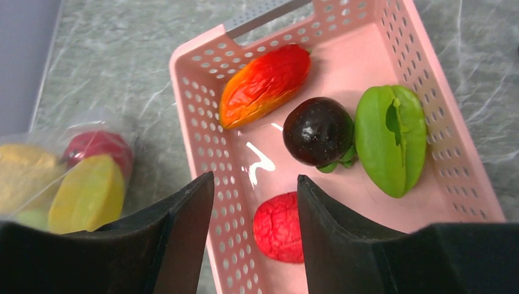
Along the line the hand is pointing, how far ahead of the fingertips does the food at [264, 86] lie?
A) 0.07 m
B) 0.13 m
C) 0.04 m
B)

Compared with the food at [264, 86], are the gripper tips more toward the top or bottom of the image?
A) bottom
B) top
A)

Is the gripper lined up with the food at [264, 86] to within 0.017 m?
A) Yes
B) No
B)

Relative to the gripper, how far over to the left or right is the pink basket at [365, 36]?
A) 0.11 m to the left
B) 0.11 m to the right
B)

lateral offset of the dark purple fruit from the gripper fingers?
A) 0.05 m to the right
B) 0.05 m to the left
A)

